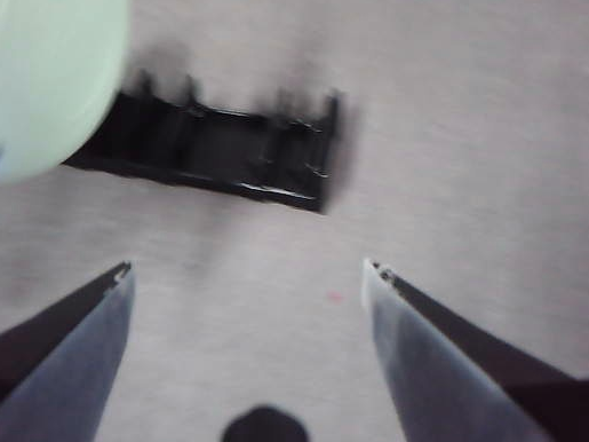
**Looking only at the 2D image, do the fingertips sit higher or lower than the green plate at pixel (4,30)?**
lower

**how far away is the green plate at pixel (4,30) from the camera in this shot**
27.7 cm

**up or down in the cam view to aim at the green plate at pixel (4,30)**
up

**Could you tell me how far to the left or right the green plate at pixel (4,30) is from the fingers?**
13.5 cm left

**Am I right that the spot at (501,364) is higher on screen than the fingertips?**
no

